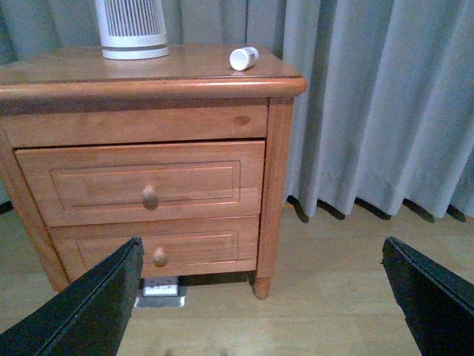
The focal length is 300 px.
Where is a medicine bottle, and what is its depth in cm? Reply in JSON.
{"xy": [244, 58], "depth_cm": 42.8}
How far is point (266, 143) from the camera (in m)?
0.468
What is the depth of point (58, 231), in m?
0.520
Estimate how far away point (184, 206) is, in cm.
51.5
